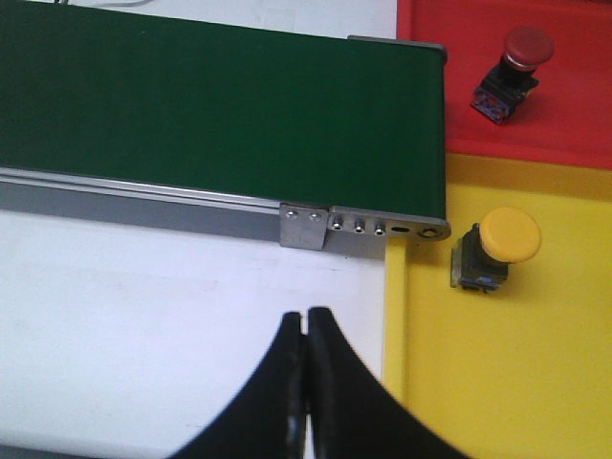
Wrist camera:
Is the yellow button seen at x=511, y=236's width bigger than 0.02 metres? yes
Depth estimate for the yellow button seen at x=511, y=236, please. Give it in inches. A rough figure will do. It's 12 inches away.
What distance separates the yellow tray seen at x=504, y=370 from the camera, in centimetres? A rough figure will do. Around 33 centimetres.
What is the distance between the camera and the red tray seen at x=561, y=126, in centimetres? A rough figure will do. Close to 43 centimetres.
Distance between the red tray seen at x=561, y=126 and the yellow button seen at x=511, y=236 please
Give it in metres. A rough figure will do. Roughly 0.19 metres in a straight line.
